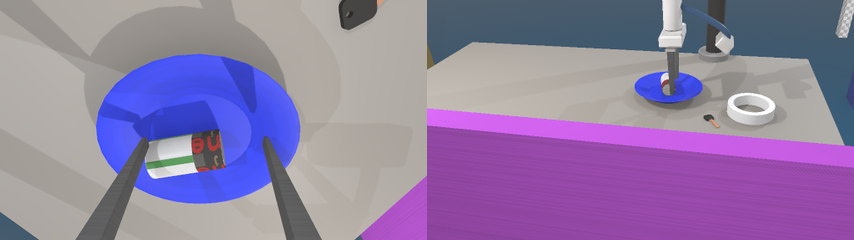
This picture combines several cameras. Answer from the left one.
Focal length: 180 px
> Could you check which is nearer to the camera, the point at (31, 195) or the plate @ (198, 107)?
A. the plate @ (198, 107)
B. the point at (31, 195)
A. the plate @ (198, 107)
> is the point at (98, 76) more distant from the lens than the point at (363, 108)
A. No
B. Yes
A. No
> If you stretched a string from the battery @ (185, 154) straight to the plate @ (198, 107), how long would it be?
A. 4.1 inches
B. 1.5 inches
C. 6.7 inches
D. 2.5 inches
B. 1.5 inches
